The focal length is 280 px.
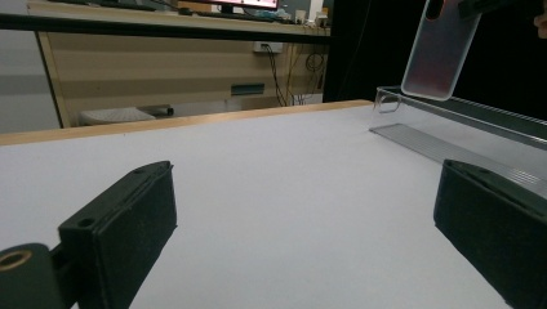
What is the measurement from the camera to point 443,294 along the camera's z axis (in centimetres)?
19.3

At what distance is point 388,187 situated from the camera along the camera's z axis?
1.046 feet

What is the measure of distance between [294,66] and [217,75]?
46.3cm

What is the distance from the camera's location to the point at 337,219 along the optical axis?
258 millimetres

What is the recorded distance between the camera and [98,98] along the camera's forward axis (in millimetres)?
1247

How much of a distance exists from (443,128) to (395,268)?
0.286 meters

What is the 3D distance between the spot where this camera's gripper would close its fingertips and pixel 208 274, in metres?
0.121

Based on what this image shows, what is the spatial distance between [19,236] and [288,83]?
1.574 meters

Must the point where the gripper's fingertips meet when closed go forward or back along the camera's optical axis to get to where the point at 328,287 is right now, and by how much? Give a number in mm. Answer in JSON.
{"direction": "forward", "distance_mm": 77}

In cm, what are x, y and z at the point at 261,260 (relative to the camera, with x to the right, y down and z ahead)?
(-0.9, 7.9, 20.7)

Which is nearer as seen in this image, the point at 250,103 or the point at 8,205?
the point at 8,205

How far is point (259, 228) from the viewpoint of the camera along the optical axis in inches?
9.36

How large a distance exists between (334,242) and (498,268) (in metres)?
0.166

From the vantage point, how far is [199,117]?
1.687 ft

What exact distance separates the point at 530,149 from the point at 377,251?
0.811 feet

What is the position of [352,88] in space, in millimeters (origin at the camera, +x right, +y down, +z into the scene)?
(398, -335, 1409)

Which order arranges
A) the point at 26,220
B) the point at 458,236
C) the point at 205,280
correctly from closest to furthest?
the point at 458,236
the point at 205,280
the point at 26,220

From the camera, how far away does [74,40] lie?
3.620 ft

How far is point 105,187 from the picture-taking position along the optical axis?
0.268 m

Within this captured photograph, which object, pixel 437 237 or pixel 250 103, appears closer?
pixel 437 237

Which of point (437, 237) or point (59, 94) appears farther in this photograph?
point (59, 94)

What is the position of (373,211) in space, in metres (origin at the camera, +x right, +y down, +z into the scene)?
(0.098, 0.056, 0.274)

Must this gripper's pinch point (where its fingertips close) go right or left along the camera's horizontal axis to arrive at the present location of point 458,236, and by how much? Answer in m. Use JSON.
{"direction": "right", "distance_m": 0.046}

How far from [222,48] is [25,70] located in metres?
0.801

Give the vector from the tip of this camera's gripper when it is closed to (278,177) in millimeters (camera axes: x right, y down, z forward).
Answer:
(-5, 18, 203)

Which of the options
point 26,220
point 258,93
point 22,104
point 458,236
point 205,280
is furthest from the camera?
point 258,93

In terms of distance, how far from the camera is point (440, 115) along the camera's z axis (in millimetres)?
410
